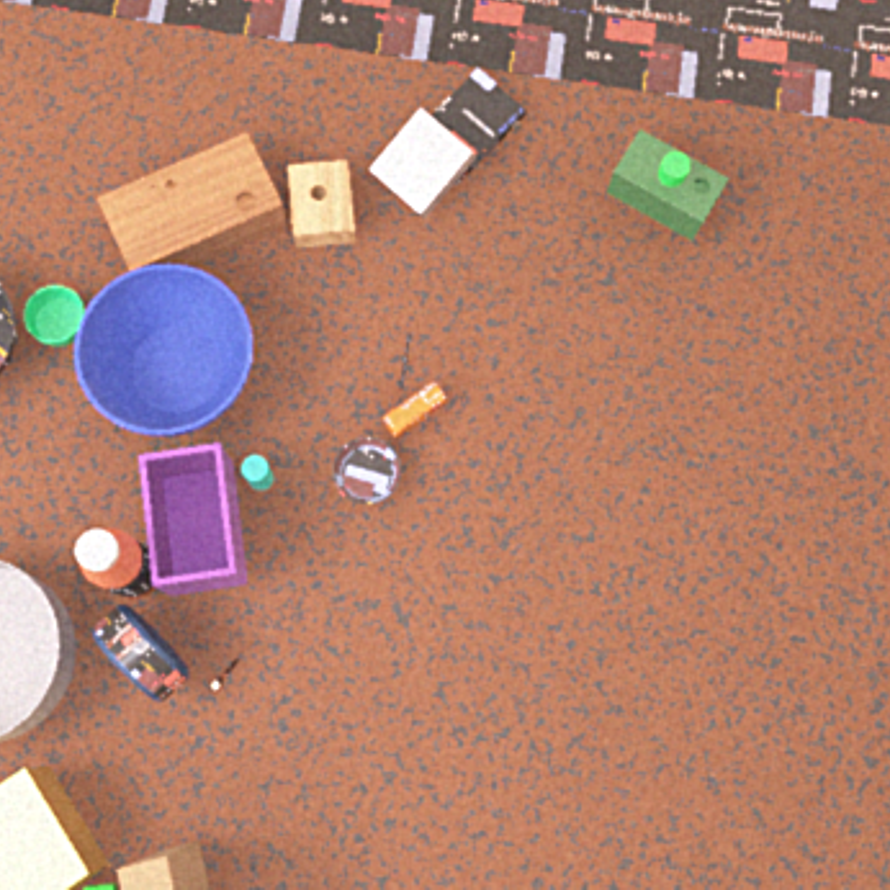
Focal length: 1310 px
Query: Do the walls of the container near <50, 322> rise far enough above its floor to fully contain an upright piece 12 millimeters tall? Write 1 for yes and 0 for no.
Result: 1
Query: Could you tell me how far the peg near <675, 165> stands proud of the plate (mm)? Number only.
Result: 20
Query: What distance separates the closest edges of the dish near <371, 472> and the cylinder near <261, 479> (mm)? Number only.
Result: 54
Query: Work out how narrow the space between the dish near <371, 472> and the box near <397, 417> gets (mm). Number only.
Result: 10
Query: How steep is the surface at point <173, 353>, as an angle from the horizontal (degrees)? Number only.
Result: 0
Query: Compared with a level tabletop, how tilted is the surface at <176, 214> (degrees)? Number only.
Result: 0
